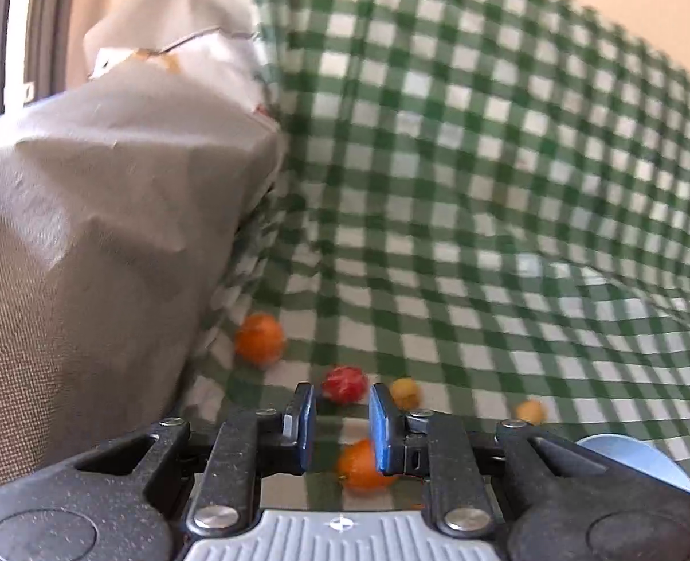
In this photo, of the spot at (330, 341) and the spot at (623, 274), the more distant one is the spot at (623, 274).
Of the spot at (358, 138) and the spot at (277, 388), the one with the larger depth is the spot at (358, 138).
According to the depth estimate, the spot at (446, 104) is 53 centimetres from the camera.
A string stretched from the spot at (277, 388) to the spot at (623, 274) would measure 60 centimetres.
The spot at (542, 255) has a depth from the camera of 54 centimetres.
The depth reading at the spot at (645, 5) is 53 centimetres.
